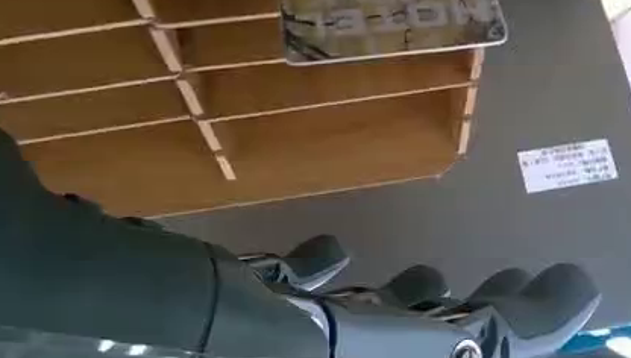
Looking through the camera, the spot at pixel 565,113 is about 0.423 m away.
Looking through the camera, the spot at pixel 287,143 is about 0.278 m away.
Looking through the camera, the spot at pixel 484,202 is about 0.410 m away.
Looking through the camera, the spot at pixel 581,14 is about 0.445 m away.
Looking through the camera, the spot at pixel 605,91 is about 0.425 m away.
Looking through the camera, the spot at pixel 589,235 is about 0.398 m away.
